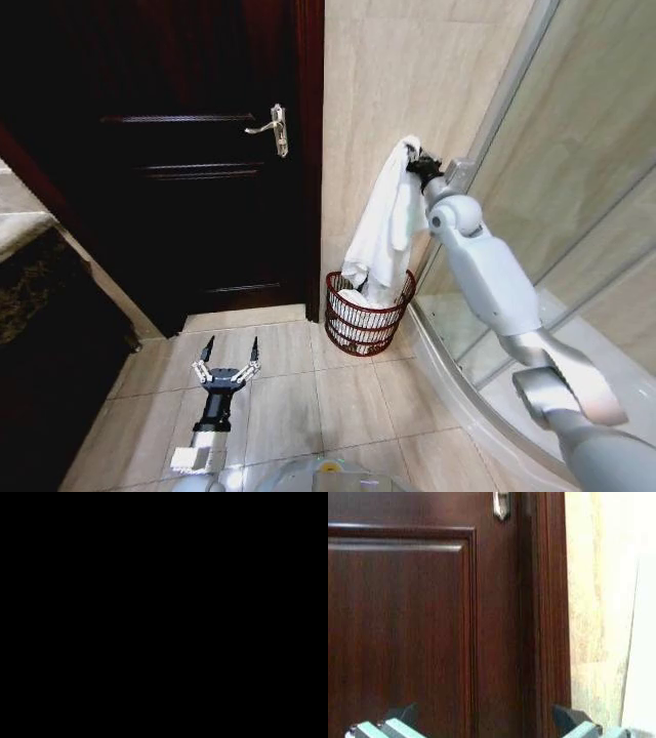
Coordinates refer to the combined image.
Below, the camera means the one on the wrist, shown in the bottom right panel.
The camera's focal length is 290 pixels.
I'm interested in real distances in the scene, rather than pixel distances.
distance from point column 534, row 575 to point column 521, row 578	2.8 inches.
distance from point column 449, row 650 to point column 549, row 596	10.2 inches.
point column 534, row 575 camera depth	26.0 inches.
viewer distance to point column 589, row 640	26.4 inches.
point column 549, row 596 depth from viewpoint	25.2 inches.
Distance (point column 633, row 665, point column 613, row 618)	3.8 inches.
